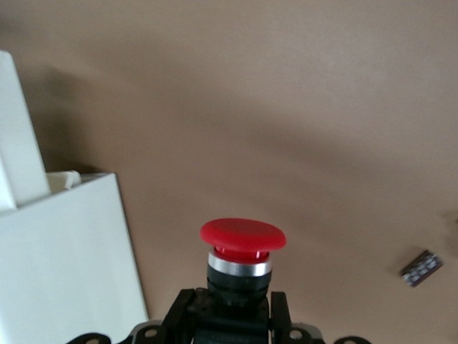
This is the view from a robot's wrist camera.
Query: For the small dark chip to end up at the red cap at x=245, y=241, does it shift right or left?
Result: Left
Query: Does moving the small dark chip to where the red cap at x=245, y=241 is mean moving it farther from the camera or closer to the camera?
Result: Closer
